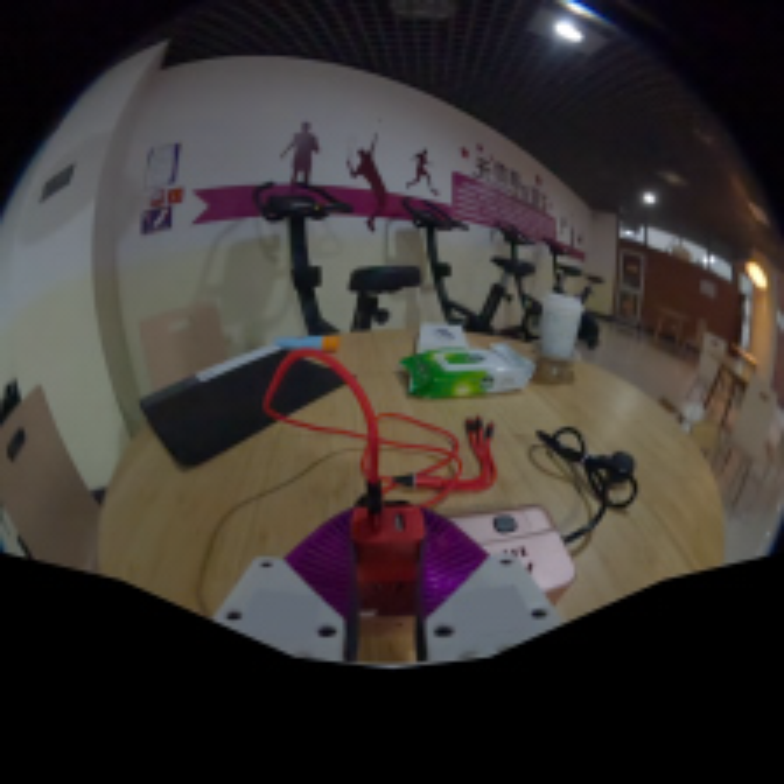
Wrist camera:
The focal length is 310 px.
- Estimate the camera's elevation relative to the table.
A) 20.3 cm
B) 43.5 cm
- A) 20.3 cm
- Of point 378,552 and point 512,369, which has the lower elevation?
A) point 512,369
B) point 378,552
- A) point 512,369
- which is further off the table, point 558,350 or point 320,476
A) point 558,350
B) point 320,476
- A) point 558,350
